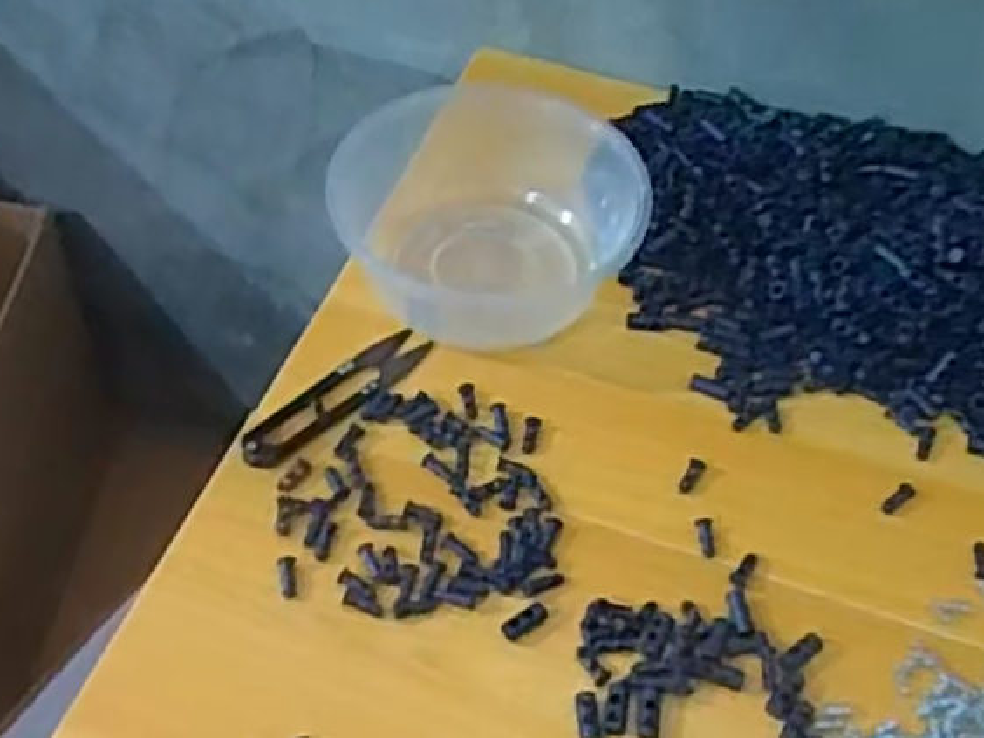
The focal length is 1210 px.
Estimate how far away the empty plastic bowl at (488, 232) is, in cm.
57.8
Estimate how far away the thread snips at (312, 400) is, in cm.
53.2
